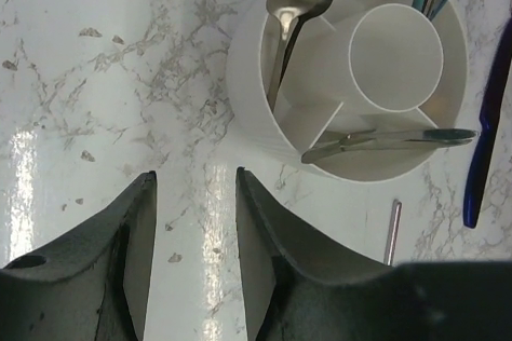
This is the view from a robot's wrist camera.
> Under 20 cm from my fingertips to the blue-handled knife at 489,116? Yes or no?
no
